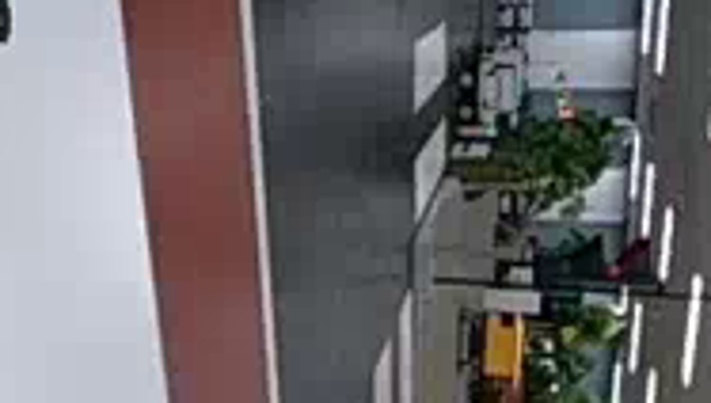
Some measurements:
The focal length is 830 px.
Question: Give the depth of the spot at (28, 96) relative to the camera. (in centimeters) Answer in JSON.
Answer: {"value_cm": 38.8}

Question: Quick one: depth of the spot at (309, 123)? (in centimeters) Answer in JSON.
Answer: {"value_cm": 384.9}

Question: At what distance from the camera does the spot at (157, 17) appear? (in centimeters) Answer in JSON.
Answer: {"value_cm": 231.9}

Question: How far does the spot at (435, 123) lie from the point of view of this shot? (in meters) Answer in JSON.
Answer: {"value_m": 7.781}

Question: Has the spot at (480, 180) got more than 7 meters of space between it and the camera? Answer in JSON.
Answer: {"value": true}

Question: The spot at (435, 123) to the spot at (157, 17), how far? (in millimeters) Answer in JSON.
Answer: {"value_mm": 5616}

